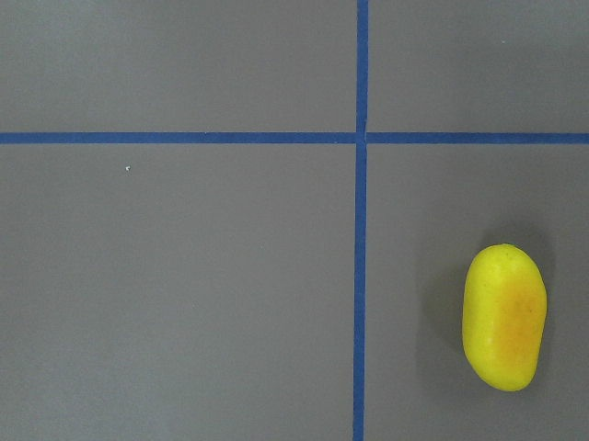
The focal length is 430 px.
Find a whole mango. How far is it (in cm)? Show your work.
Pixel: (503, 317)
Opposite edges: (499, 388), (509, 244)
Apparent size = sqrt((509 - 499)^2 + (388 - 244)^2) = 144 px
Real size ≈ 11.6 cm
Depth = focal length * real size / apparent size = 430 * 11.6 / 144 = 34.6 cm
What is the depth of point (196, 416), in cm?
38.5
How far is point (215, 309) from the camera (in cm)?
38.1
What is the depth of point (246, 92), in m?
0.371
